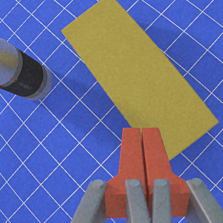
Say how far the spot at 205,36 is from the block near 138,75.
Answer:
11.0 centimetres
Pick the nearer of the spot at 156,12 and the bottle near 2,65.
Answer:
the bottle near 2,65
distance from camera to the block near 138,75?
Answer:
25.0 centimetres
